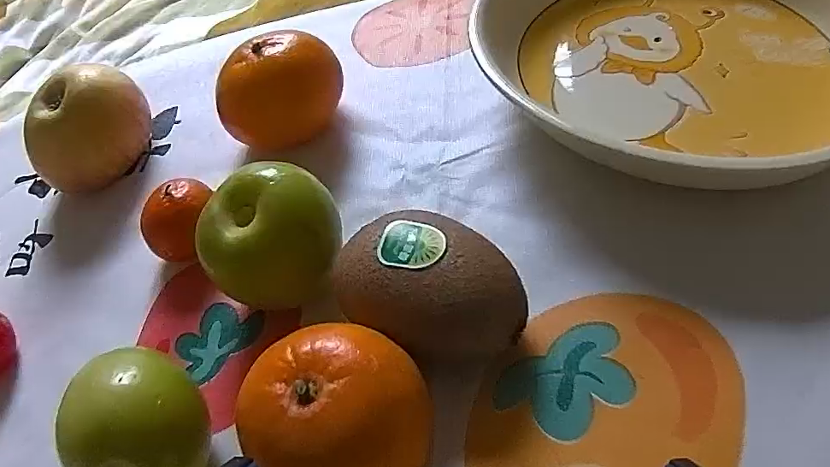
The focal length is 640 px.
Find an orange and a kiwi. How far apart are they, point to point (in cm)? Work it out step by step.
Orange: at (331, 410), depth ≈ 16.5 cm
Kiwi: at (416, 276), depth ≈ 19.1 cm
Gap in the image plane ≈ 4.2 cm
Depth gap = 19.1 - 16.5 = 2.6 cm
Distance = √(gap in the image plane² + depth gap²) = √(4.2² + 2.6²) = 4.9 cm
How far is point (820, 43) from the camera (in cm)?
25.9
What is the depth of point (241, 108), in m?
0.262
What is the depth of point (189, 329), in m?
0.242
